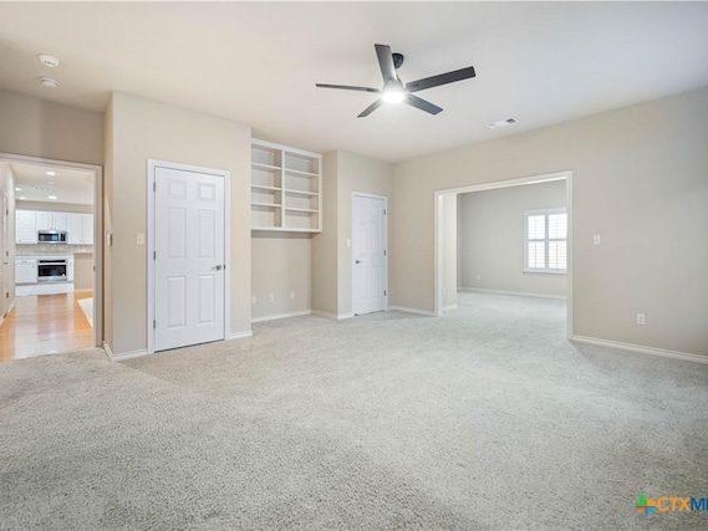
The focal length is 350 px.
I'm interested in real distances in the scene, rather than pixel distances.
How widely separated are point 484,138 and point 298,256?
355cm

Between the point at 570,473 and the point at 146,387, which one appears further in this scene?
the point at 146,387

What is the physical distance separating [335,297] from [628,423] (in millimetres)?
4192

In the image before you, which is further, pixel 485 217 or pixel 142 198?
pixel 485 217

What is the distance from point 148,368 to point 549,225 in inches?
346

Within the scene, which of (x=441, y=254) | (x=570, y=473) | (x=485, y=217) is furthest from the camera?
(x=485, y=217)

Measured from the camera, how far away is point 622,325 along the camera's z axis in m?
4.30

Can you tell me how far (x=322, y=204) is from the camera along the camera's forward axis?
618 centimetres

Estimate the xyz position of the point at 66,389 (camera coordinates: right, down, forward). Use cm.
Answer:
(-240, 104, 287)

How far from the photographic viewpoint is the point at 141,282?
381cm

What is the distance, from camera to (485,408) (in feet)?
8.62

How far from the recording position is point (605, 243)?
441 centimetres

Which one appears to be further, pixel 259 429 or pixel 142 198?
pixel 142 198

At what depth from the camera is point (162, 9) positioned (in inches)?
95.2

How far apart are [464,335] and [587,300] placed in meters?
1.55

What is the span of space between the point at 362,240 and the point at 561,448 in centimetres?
468

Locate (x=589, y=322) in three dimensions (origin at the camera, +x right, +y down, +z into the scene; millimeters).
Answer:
(2943, 718, 4547)

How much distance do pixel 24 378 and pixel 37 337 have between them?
191 cm

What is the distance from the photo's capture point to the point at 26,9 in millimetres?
2409

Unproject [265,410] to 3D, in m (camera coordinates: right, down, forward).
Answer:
(-0.64, 1.04, 2.52)

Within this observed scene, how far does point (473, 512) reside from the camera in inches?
61.9

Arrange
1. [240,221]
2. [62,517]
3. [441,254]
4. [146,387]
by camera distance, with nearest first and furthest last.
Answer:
[62,517] → [146,387] → [240,221] → [441,254]

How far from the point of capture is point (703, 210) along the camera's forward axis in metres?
3.79
